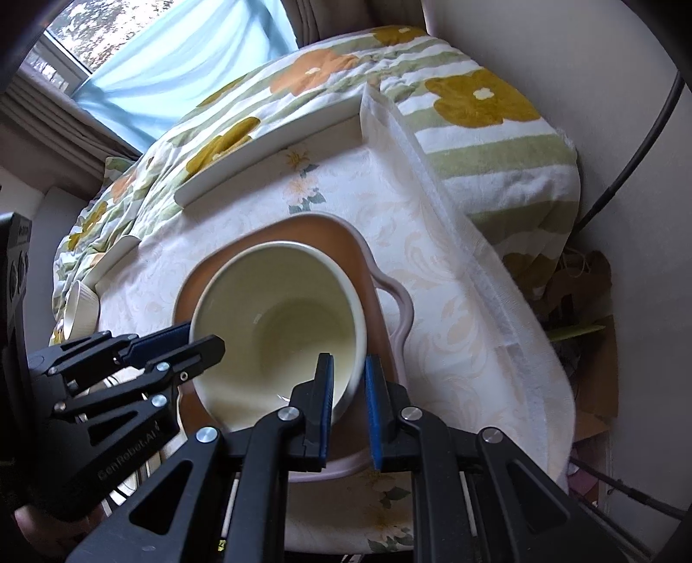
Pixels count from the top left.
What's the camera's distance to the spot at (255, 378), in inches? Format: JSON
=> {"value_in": 6.0}
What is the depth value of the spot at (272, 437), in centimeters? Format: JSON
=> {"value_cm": 6.4}
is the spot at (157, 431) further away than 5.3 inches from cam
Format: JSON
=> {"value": false}
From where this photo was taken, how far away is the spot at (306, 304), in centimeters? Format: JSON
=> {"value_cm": 14.9}
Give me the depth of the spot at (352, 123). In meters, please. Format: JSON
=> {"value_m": 0.228}
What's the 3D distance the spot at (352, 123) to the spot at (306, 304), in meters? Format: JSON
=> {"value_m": 0.197}
